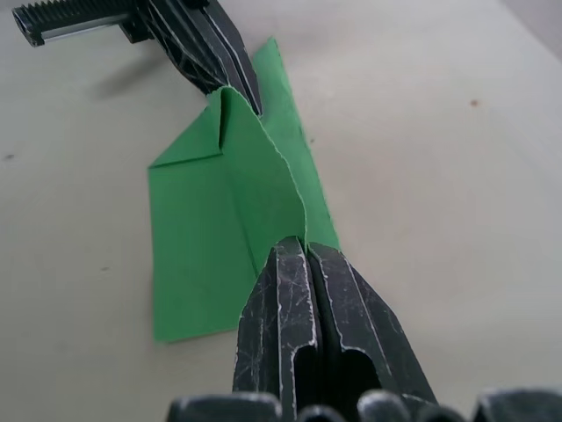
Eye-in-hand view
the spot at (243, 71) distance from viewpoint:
5.8 inches.
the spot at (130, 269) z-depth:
5.5 inches.
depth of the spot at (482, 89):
7.2 inches.
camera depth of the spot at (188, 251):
5.3 inches.
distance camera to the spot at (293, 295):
2.6 inches.
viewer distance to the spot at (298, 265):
3.0 inches.
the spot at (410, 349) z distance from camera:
2.4 inches.
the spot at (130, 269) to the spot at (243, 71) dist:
3.8 inches.
